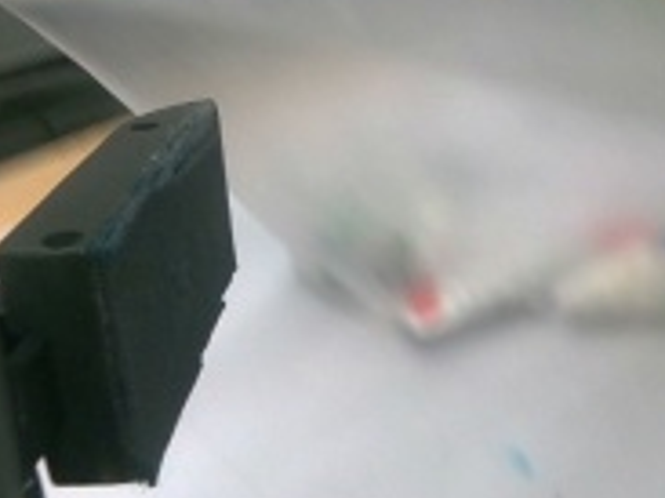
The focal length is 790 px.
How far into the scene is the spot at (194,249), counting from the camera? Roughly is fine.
About 10 centimeters.
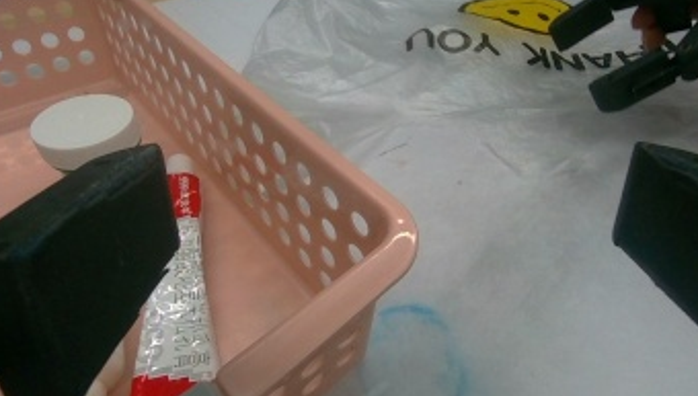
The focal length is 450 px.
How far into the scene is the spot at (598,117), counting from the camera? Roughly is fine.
About 30 centimeters.
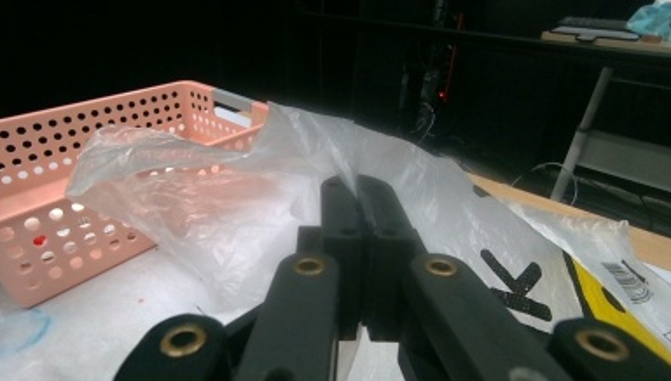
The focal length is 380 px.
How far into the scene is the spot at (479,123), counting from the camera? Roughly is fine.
About 184 centimeters.
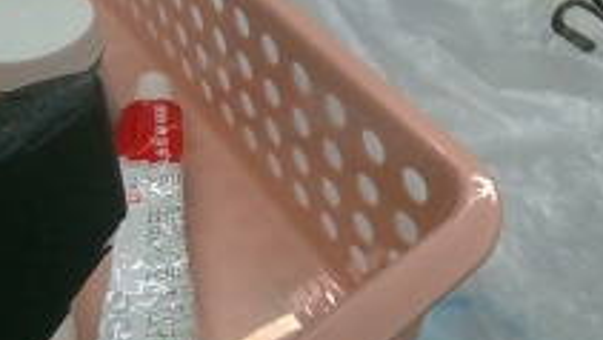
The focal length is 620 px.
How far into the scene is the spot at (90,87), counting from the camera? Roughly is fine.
About 8 centimeters.
